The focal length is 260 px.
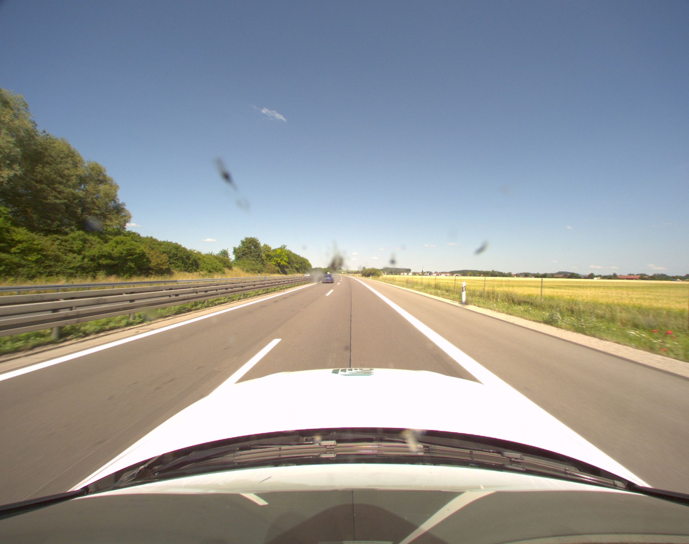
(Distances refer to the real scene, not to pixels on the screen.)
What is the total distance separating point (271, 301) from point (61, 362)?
10086mm

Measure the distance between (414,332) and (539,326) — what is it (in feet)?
11.8

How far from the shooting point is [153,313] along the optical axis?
873cm

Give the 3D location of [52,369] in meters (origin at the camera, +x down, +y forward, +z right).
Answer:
(1.64, 4.31, -4.97)

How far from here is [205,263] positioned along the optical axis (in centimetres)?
4787

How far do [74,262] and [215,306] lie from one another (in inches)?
868

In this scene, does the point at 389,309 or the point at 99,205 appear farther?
the point at 99,205

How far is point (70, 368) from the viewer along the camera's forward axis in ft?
14.1

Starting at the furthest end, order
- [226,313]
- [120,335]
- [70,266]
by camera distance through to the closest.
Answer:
1. [70,266]
2. [226,313]
3. [120,335]

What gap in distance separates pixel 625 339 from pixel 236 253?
3110 inches

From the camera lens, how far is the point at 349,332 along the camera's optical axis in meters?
6.46

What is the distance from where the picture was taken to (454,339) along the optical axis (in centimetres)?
577

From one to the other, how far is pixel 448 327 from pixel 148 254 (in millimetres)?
39043

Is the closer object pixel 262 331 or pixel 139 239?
pixel 262 331

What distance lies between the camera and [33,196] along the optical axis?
2256 centimetres

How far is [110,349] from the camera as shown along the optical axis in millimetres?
5404

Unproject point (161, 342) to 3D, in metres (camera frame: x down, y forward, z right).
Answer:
(1.63, 5.92, -4.32)

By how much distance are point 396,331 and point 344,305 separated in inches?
226

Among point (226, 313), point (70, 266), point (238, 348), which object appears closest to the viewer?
point (238, 348)

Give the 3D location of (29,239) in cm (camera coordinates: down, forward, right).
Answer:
(-238, 2033, -2527)

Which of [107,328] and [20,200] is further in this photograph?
[20,200]

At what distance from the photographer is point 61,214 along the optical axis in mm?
24101

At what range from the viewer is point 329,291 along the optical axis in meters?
20.9
